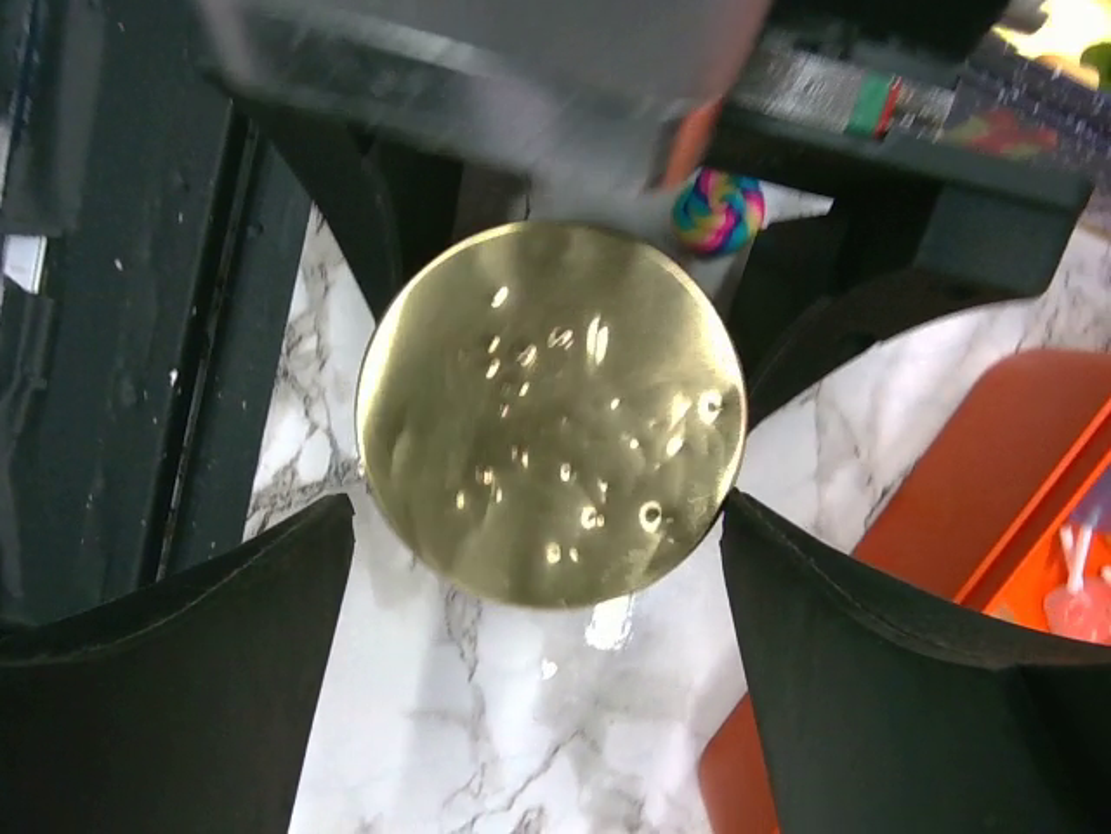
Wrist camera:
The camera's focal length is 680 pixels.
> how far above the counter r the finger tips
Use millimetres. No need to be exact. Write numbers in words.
Sixty-two millimetres.
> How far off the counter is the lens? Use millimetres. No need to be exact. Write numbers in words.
Two hundred six millimetres.
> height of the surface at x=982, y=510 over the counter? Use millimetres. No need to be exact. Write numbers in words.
Thirty-eight millimetres.
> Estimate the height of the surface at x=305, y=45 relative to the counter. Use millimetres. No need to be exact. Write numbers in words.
One hundred fifty-five millimetres.
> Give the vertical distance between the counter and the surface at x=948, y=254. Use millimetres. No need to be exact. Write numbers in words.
One hundred six millimetres.
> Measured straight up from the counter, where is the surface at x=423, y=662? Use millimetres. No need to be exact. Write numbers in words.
Zero millimetres.
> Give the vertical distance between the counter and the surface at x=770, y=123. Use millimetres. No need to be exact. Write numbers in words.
One hundred eight millimetres.
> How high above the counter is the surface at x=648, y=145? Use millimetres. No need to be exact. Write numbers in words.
One hundred fifty-four millimetres.
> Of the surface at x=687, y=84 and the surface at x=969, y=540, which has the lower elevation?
The surface at x=969, y=540.
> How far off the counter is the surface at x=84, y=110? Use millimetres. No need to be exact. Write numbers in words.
Zero millimetres.
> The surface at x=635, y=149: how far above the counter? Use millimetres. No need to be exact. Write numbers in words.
One hundred fifty-three millimetres.
